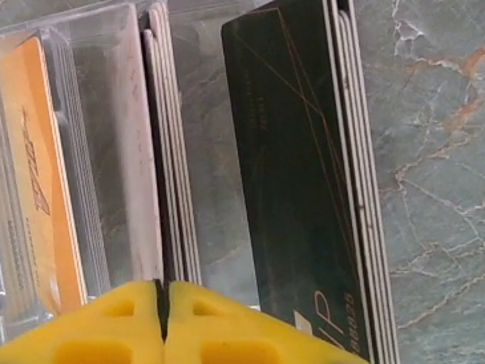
- In a per-half count of items, which half's total, right or left, does the orange card at x=40, y=177 add to?
- left
- In this frame rotated by 180 degrees, is the orange card at x=40, y=177 to the left or right of the black card at x=295, y=157?
- right
